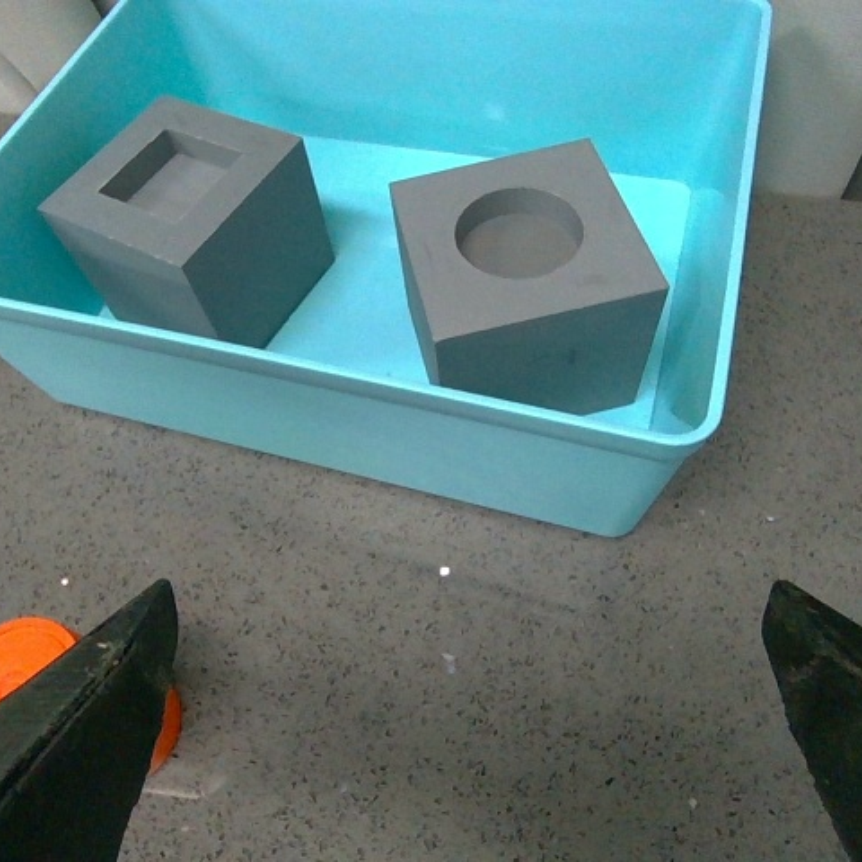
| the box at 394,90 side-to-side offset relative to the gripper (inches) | 0.4 left |
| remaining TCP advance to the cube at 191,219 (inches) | 9.4 |
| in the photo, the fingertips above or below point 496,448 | below |
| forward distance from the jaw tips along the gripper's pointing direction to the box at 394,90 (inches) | 14.8 |
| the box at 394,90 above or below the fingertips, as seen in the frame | above |
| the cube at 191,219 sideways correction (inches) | 3.9 left |
